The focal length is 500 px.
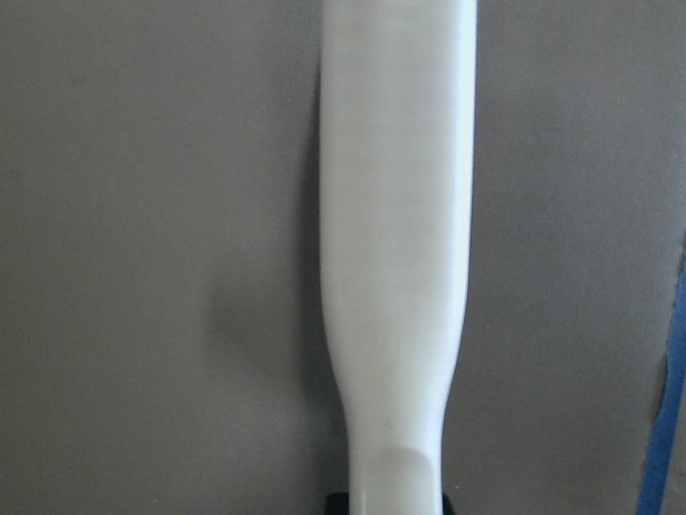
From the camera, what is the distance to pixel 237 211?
21.0cm

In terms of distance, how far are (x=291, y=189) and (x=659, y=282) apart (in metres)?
0.162

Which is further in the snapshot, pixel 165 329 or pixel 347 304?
pixel 165 329

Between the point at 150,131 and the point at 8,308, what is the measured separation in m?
0.096

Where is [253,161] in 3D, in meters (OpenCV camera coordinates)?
(-0.039, -0.040, 0.210)

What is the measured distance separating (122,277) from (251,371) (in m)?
0.068

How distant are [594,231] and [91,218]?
0.700 ft

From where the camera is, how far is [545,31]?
0.211 meters

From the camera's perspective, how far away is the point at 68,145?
210mm

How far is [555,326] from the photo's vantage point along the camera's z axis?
0.210 meters

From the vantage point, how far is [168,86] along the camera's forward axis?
210 mm

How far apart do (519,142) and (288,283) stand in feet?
0.377

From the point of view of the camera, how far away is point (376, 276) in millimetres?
152

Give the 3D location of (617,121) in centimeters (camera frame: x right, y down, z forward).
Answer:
(11.7, -5.7, 21.1)

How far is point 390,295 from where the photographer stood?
15.1cm

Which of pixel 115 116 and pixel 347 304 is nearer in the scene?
pixel 347 304

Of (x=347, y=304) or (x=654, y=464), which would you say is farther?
(x=654, y=464)

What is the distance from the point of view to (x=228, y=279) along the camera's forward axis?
0.210m

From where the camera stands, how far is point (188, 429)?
21.0 centimetres

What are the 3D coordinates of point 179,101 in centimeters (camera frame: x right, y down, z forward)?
(-7.0, -6.6, 21.0)

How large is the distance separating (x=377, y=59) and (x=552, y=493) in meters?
0.188
